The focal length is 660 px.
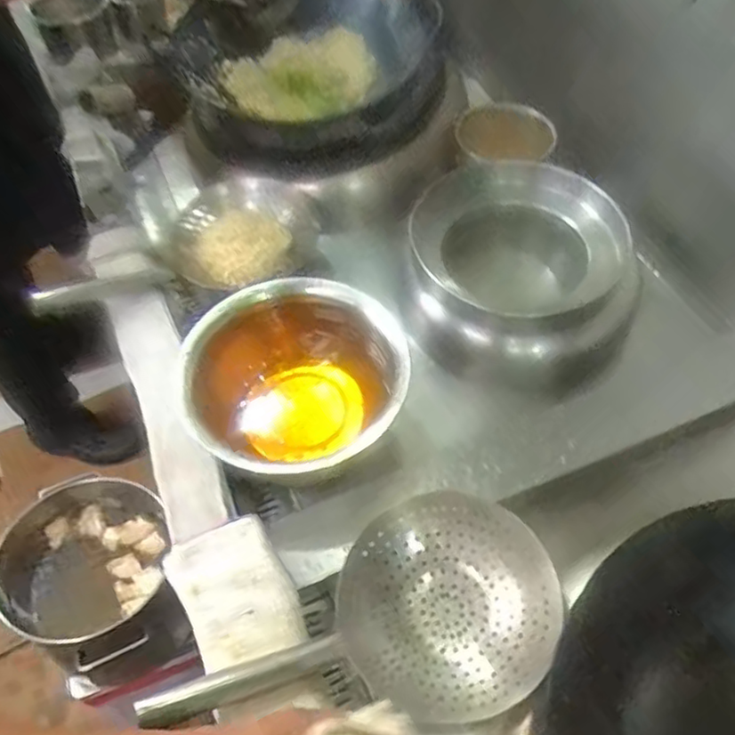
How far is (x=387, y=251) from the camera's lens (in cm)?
135.0

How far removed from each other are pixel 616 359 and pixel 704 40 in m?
0.504

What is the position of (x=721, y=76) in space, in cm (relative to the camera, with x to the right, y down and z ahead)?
(55.4, -45.5, 103.6)

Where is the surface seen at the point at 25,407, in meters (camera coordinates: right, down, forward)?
(-1.064, 0.123, 2.058)

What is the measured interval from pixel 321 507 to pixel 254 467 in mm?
100

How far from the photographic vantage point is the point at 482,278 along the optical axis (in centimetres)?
109.7

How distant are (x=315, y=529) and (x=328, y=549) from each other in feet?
0.103

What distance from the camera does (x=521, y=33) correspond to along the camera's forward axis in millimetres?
1323

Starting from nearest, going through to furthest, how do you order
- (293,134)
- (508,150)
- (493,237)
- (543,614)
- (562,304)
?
(543,614) < (562,304) < (493,237) < (293,134) < (508,150)

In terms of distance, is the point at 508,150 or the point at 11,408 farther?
the point at 11,408

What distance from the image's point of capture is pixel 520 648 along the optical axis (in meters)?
0.708

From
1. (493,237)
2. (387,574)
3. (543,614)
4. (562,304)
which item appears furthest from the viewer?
(493,237)

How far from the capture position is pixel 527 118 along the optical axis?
1223mm

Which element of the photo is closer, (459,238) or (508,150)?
(459,238)

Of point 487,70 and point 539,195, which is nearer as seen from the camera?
point 539,195

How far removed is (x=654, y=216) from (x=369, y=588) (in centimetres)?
86.7

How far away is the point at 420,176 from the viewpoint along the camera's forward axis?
47.81 inches

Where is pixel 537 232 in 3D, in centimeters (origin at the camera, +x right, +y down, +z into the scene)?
(26.6, -21.2, 103.9)

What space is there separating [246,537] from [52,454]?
1.292 meters

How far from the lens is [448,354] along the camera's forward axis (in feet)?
3.348

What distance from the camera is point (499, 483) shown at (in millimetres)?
864

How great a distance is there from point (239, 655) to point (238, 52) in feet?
3.368

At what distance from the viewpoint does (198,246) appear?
1.093m
